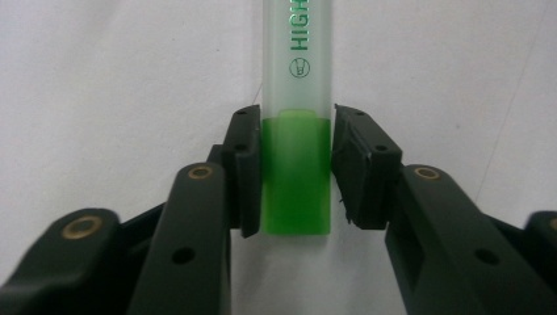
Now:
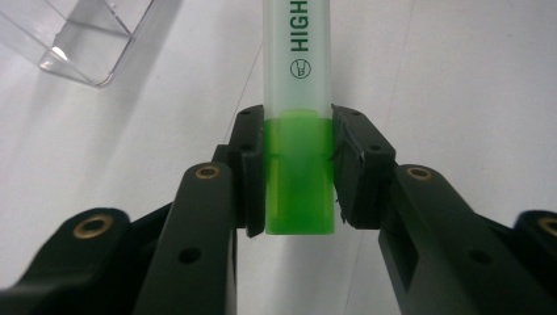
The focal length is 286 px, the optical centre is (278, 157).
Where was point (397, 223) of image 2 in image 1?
on the gripper
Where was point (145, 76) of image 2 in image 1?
out of view
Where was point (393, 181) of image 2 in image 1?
on the gripper
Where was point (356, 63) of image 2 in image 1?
out of view
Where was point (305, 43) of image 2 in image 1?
moved
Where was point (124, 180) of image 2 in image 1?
[129, 53]
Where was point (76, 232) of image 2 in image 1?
on the gripper
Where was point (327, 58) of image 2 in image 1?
moved
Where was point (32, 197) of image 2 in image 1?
out of view
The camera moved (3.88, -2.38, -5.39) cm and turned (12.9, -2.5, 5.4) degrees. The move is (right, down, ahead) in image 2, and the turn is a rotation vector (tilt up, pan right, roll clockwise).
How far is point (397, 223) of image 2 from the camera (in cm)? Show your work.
In image 1: it moves with the camera, so can't triangulate
Depth by eye ≈ 7.6 cm
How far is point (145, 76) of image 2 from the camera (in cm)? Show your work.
In image 1: out of view, so can't triangulate
Depth by eye ≈ 19.5 cm
